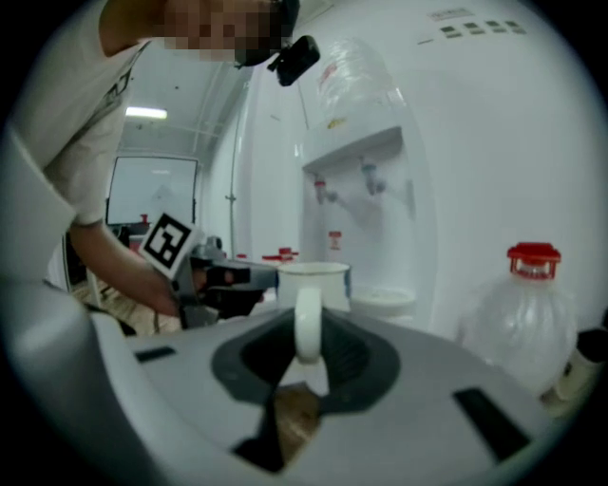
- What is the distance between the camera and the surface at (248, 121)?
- approximately 0.680 m
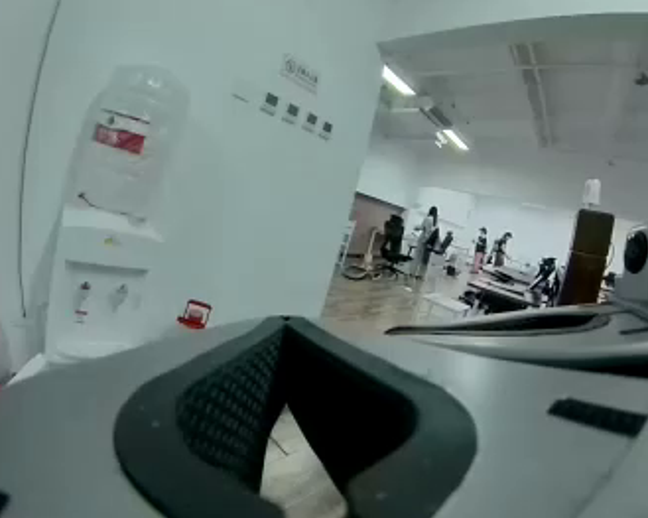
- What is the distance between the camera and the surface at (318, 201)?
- approximately 1.570 m
